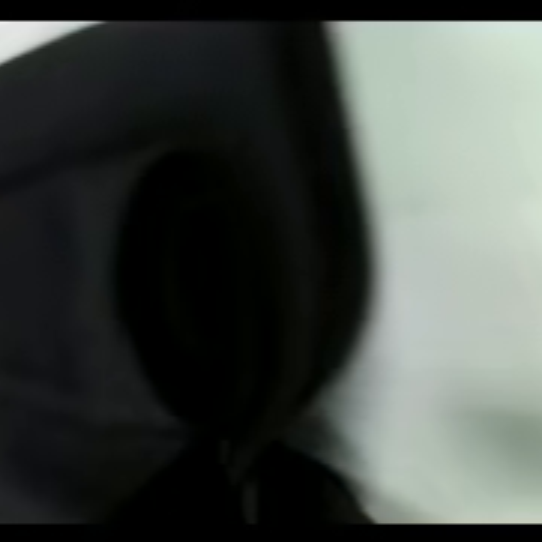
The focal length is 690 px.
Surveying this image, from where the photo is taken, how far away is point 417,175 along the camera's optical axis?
13.3cm

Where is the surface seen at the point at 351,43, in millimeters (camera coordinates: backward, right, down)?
(-130, 15, -42)

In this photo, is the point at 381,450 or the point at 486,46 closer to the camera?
the point at 486,46

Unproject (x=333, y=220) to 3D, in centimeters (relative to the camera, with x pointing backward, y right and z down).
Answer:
(-14.6, 1.3, -1.1)

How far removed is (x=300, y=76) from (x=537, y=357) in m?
0.071

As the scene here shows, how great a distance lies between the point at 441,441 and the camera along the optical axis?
0.157 meters

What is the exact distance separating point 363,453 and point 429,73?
0.303 feet

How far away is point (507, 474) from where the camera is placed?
150 millimetres

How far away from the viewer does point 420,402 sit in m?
0.155

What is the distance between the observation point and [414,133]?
13.0 cm

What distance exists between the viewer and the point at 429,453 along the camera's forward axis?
6.30 inches

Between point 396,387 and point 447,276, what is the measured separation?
0.104ft

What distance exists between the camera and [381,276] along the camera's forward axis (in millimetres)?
147

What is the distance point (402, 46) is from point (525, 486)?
94 mm

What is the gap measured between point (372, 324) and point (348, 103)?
48 mm

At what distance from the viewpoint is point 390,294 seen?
148mm

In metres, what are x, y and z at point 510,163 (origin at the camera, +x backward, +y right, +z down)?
(-0.123, 0.041, -0.019)

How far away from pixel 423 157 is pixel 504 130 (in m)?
0.015

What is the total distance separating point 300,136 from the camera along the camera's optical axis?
141 millimetres
